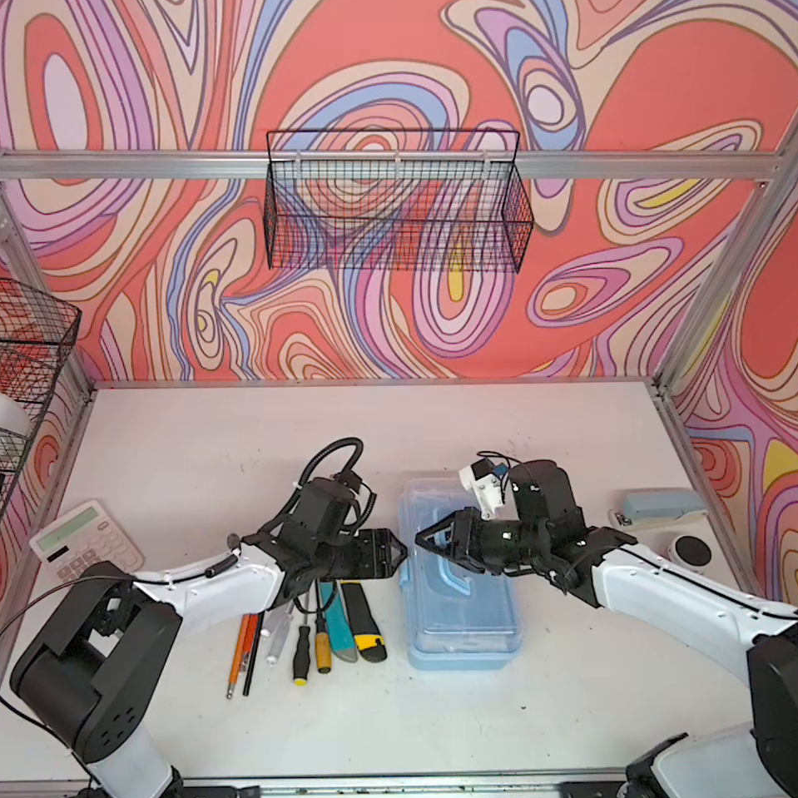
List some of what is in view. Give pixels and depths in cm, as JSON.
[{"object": "teal utility knife", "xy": [342, 638], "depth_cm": 89.8}, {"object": "blue plastic tool box", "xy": [458, 617], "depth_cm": 83.3}, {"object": "orange handled hex key", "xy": [241, 641], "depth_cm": 89.0}, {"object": "black yellow screwdriver", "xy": [300, 671], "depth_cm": 84.8}, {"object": "white pink calculator", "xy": [87, 537], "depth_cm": 97.7}, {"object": "yellow handled screwdriver", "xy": [324, 646], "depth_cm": 87.7}]
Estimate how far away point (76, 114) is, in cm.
88.0
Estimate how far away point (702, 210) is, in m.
1.011
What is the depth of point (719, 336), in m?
1.120
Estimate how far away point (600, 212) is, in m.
1.019
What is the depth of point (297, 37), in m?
0.824
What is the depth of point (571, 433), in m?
1.163
